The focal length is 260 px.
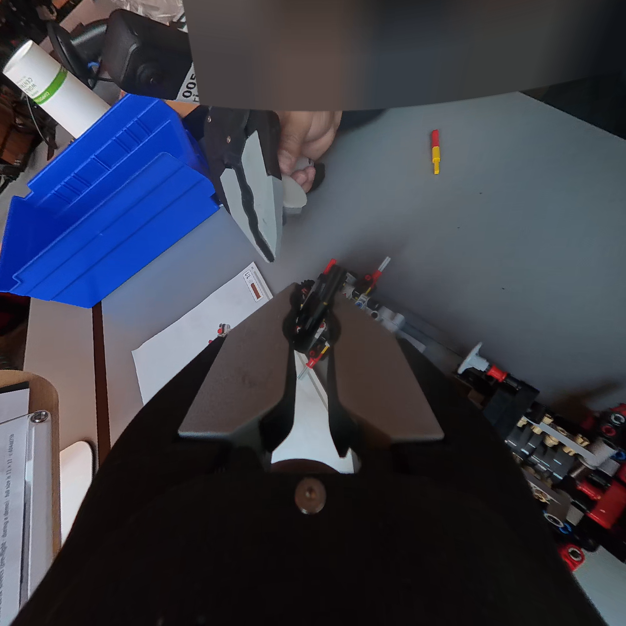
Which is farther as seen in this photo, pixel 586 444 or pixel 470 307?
pixel 470 307

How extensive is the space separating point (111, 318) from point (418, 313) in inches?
16.48

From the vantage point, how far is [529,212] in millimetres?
222

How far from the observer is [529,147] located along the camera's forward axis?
24.2 cm

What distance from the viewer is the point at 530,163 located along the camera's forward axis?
0.774 ft

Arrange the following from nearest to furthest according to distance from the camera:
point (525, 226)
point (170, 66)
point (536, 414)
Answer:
point (536, 414) < point (170, 66) < point (525, 226)

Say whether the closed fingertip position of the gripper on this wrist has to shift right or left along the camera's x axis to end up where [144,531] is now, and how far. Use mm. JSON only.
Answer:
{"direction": "left", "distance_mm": 29}

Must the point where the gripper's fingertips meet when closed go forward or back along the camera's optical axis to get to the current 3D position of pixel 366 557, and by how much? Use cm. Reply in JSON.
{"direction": "back", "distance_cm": 11.0}

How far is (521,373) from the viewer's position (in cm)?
18.8

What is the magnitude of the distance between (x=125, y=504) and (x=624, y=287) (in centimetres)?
29.1

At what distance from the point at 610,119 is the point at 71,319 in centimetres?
70.1

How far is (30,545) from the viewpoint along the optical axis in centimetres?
20.0

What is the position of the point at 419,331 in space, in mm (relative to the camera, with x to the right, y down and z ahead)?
(90, 16, 222)

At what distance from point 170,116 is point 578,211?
0.542m

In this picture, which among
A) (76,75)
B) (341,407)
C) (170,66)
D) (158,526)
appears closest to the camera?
(158,526)

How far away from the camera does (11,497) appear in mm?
215

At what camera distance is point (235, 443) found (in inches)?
2.49

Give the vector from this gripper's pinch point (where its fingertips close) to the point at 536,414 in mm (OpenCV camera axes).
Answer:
(119, 69, -13)

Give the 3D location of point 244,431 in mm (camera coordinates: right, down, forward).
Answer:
(-17, 29, 65)

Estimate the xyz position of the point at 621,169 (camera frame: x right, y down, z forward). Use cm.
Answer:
(24.4, -11.3, 20.8)

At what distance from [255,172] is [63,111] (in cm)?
44.2

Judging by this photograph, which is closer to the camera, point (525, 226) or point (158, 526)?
point (158, 526)

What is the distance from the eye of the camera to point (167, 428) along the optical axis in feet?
0.215

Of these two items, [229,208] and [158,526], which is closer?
[158,526]

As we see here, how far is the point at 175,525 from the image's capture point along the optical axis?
4.6 centimetres

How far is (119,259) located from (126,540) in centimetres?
41.7

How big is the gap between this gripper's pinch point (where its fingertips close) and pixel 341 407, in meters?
0.091
